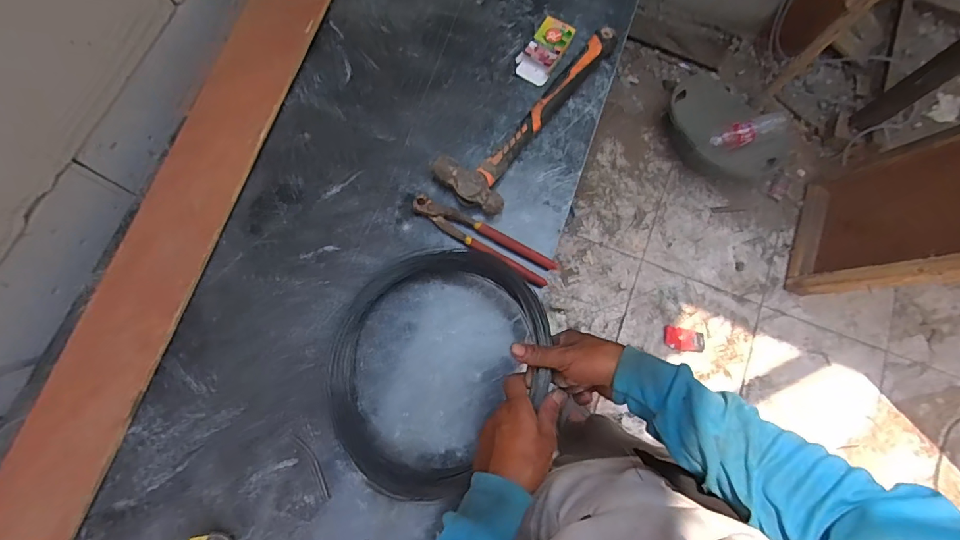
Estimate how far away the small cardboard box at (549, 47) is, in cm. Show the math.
Endpoints: (561, 20), (523, 79)
Real size: about 11.3 cm
Size in the image = sqrt((561 - 523)^2 + (79 - 20)^2) = 70 px
Focal length: about 450 px
Distance from the camera = focal length * real size / size in the image = 450 * 11.3 / 70 = 72.6 cm
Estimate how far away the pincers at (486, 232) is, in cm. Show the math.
Endpoints: (412, 202), (547, 281)
Real size: about 22.4 cm
Size in the image = sqrt((547 - 412)^2 + (281 - 202)^2) = 156 px
Distance from the camera = focal length * real size / size in the image = 450 * 22.4 / 156 = 64.6 cm
